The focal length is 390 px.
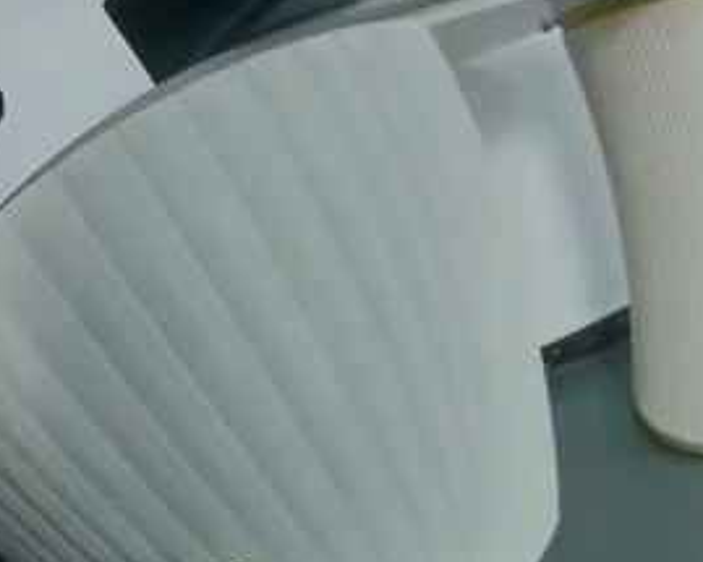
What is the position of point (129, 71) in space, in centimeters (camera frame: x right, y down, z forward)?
(-40.8, -44.9, 71.1)

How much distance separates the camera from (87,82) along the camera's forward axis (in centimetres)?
69.7

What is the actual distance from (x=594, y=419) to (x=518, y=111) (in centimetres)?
67.5

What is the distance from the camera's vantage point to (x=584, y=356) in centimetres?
99.9

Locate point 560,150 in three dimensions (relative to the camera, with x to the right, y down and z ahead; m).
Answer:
(0.456, -0.294, 0.885)

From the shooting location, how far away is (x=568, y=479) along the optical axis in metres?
0.768

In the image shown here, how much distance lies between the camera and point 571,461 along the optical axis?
0.798 meters

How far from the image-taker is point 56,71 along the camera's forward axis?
678 millimetres

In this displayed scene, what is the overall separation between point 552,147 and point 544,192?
3.77 inches

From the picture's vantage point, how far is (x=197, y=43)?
236mm

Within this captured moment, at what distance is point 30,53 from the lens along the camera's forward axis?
656 millimetres

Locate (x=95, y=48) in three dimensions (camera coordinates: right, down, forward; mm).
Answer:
(-473, -514, 687)

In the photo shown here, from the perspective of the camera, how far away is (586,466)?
77.5 centimetres

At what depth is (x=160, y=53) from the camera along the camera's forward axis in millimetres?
244
